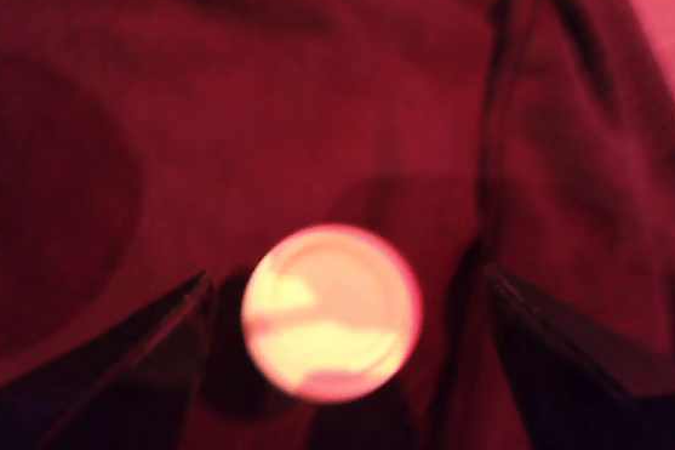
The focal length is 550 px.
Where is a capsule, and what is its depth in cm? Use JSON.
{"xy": [332, 313], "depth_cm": 11.2}
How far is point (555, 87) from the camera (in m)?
0.209
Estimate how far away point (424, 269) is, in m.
0.168
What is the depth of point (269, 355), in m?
0.107
